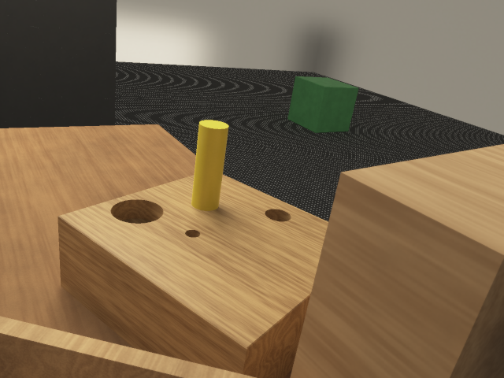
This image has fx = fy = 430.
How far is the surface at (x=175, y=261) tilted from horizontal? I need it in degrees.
0
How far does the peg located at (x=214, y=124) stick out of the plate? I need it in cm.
5.9
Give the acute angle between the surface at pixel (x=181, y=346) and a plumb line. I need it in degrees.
0
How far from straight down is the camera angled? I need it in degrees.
66
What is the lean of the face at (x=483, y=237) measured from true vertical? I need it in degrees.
90
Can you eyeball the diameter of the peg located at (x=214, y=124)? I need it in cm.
1.9
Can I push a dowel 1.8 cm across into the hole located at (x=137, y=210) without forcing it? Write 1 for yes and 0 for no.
1
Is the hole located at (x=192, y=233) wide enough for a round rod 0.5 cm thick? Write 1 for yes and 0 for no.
1
